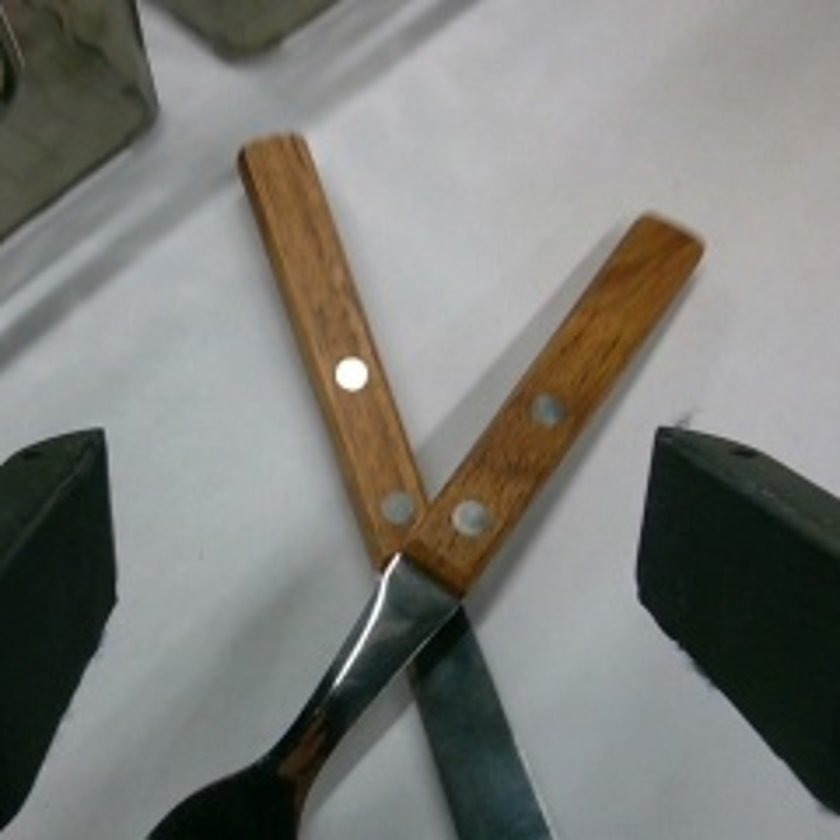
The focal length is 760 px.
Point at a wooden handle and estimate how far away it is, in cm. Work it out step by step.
Location: (278, 176)
Edges: (306, 358), (369, 337)
Span in pixels = √((369 - 306)² + (358 - 337)²) = 66 px
Physical span ≈ 1.3 cm
Depth = focal length · physical span / span in pixels = 760 · 1.3 / 66 = 15.0 cm
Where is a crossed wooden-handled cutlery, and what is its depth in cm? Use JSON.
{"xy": [435, 537], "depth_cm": 12.4}
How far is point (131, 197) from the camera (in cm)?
17.7
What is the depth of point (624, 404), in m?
0.16
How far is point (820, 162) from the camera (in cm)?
18.1
